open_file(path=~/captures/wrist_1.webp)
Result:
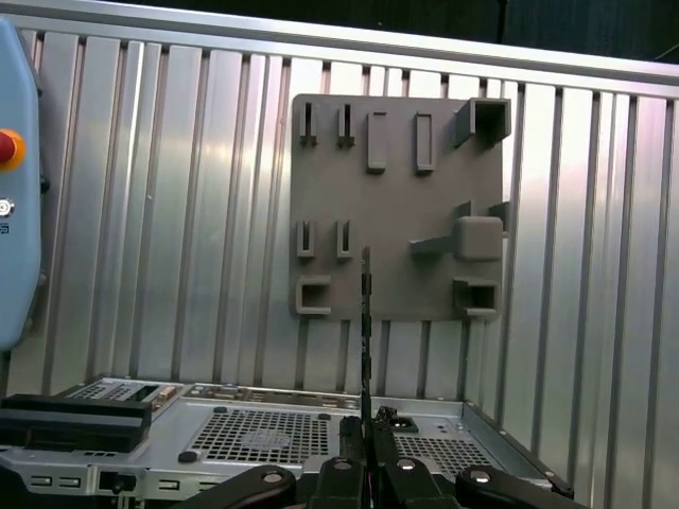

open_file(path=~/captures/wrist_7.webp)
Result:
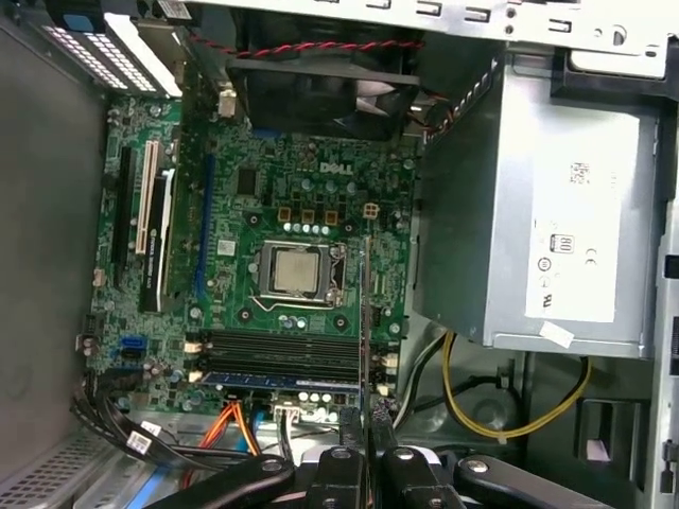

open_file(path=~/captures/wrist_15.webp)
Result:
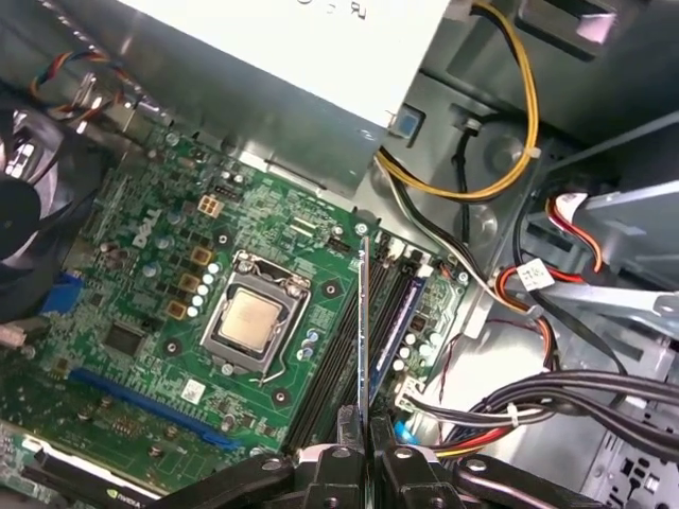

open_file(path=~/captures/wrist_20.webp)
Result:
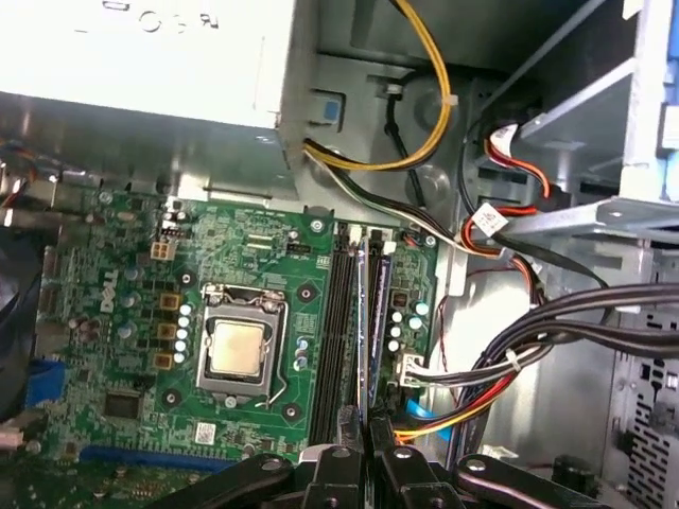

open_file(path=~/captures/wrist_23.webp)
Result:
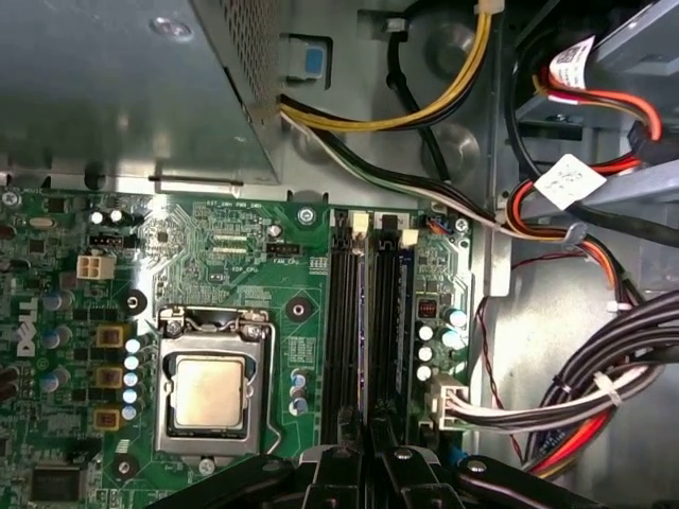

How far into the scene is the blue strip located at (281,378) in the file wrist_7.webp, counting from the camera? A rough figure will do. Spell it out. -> Thirty-two centimetres.
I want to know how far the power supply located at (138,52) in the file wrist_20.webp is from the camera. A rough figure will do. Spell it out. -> Twelve centimetres.
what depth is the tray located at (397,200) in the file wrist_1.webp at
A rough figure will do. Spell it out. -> Forty-one centimetres.
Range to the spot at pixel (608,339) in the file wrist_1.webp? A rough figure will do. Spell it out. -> Forty-two centimetres.
